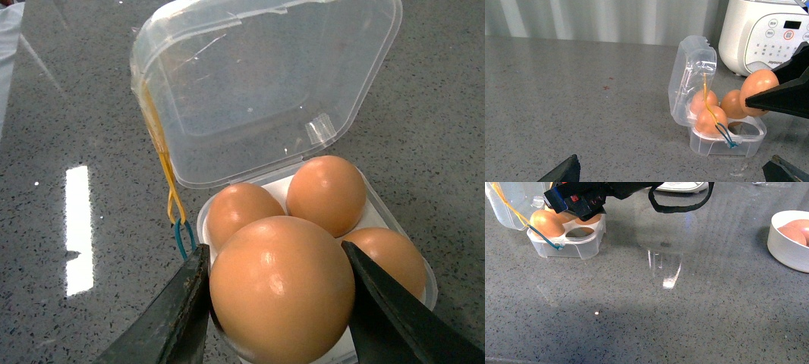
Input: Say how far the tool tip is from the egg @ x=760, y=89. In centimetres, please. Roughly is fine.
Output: 19
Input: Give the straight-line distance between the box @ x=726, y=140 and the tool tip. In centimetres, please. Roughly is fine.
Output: 20
